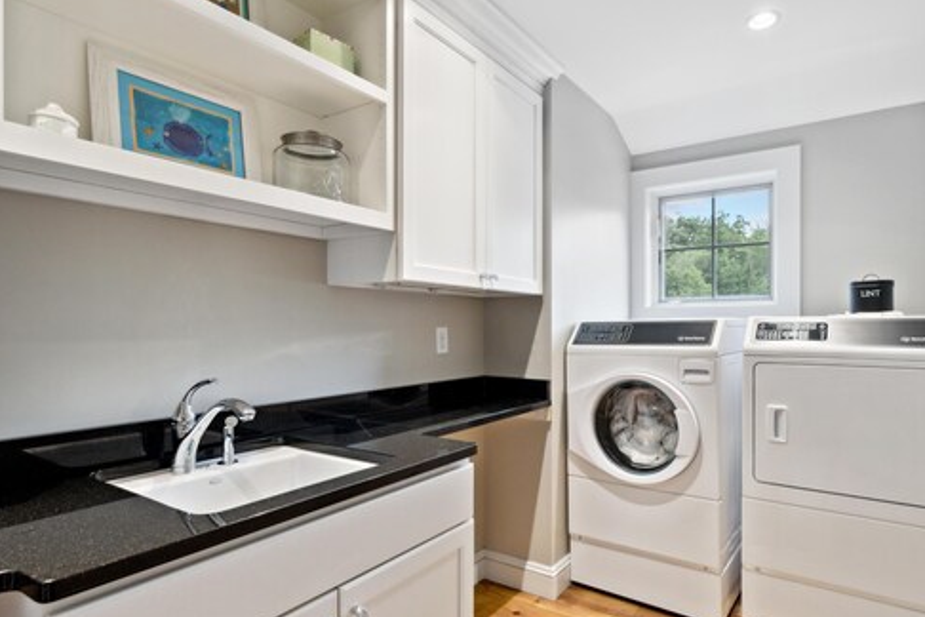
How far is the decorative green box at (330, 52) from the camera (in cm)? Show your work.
Opposite edges: (299, 35), (356, 64)
Real span ~ 18.3 cm
Apparent span = sqrt((356 - 299)**2 + (64 - 35)**2) = 64 px
Focal length ~ 570 px
Depth = focal length * real span / apparent span = 570 * 18.3 / 64 = 163.0 cm
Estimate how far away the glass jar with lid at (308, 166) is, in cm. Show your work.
Opposite edges: (273, 166), (351, 166)
Real span ~ 22.3 cm
Apparent span = 351 - 273 = 78 px
Depth = focal length * real span / apparent span = 570 * 22.3 / 78 = 163.0 cm
